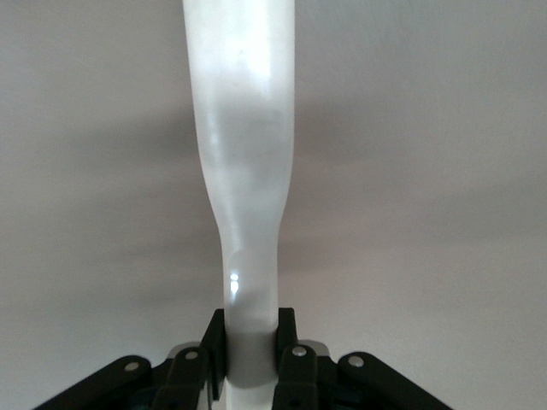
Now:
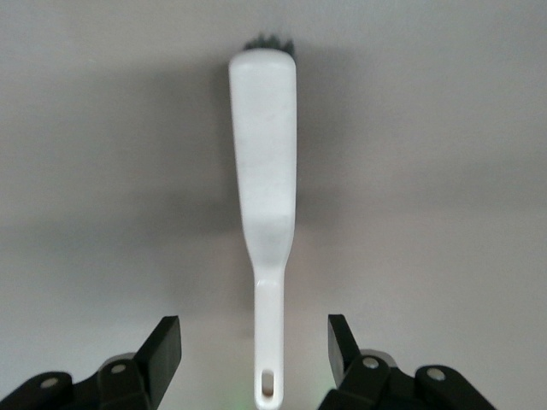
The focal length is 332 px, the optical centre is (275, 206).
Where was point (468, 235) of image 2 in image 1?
[496, 200]
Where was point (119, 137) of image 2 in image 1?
[57, 104]
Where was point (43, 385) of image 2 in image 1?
on the gripper
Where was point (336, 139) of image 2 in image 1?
[315, 83]
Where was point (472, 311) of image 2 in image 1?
[512, 304]
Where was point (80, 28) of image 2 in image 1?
out of view
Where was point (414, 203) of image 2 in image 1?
[422, 162]
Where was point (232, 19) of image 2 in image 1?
out of view
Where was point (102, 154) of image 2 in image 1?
[40, 127]
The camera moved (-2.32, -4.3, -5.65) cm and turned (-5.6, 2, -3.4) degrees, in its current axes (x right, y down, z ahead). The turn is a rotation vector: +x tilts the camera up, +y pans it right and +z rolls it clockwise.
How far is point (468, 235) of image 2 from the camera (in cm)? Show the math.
In image 1: (496, 200)
Lens distortion: small
Without the rotation = (496, 200) rotated by (5.6, -2, 3.4) degrees = (482, 180)
Shift in y = 180 − 235 = -55 px
Pixels from centre = 180 − 206 = -26 px
Depth = (focal length × move down − pixels from centre × move ahead) / shift = (332 × (-4.3) − (-26) × (-5.65)) / (-55) = (-1427.6 − 146.9) / (-55) = -1574.5 / (-55) = 28.6 cm
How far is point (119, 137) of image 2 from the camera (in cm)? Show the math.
In image 1: (57, 104)
Lens distortion: small
Without the rotation = (57, 104) rotated by (5.6, -2, 3.4) degrees = (39, 50)
Shift in y = 50 − 137 = -87 px
Pixels from centre = 50 − 206 = -156 px
Depth = (focal length × move down − pixels from centre × move ahead) / shift = (332 × (-4.3) − (-156) × (-5.65)) / (-87) = (-1427.6 − 881.4) / (-87) = -2309 / (-87) = 26.5 cm
